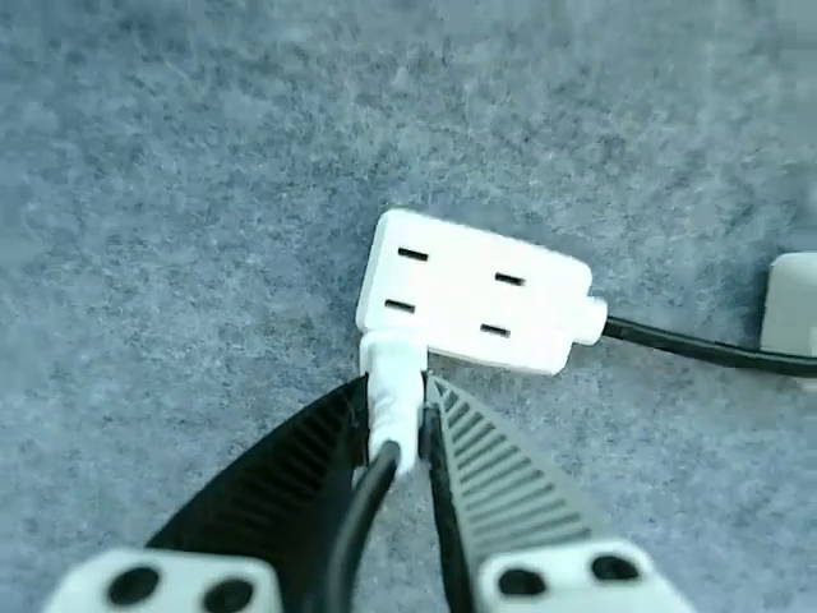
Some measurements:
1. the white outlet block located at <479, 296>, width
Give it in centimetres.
3.1cm
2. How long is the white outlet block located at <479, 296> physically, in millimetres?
60mm
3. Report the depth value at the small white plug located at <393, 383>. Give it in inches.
4.9in
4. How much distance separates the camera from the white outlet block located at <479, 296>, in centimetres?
13.8cm
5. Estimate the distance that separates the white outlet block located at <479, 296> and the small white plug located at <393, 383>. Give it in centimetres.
3.1cm
